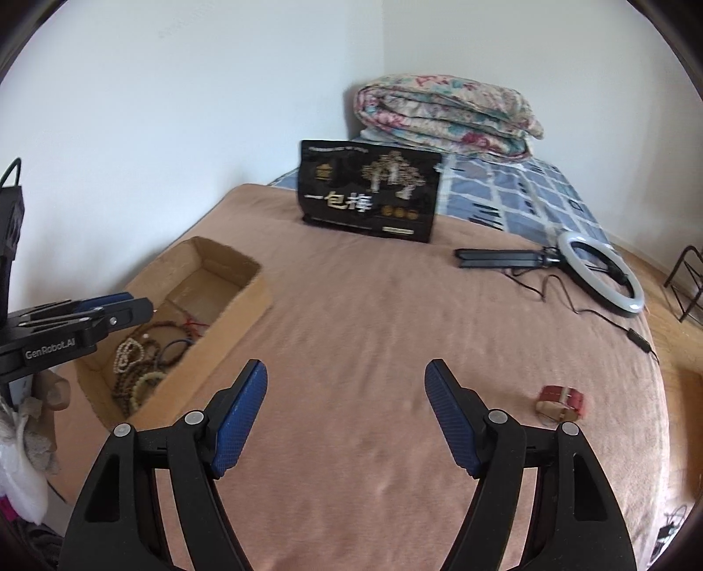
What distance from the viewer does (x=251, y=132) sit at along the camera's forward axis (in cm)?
56.9

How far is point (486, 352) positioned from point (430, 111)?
941 mm

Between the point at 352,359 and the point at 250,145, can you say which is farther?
the point at 250,145

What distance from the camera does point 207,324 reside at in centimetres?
31.2

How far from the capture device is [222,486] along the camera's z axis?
0.598 feet

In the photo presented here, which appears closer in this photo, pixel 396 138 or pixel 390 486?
pixel 390 486

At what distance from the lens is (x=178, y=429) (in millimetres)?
64

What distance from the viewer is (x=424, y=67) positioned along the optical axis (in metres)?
1.009

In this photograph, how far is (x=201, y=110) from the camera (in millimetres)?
412

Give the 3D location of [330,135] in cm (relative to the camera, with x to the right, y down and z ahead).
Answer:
(-5.8, -59.0, 90.2)

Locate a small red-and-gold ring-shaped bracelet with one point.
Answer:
[561, 402]

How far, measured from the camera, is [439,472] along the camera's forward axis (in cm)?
19.1

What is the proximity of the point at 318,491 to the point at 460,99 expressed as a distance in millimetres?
1096

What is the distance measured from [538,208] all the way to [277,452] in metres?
0.808

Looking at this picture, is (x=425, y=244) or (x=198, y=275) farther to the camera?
(x=425, y=244)

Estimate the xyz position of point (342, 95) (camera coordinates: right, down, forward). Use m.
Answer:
(-0.011, -0.782, 0.874)

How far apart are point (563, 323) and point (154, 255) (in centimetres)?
72.3

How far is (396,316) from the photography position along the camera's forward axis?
12.77 inches
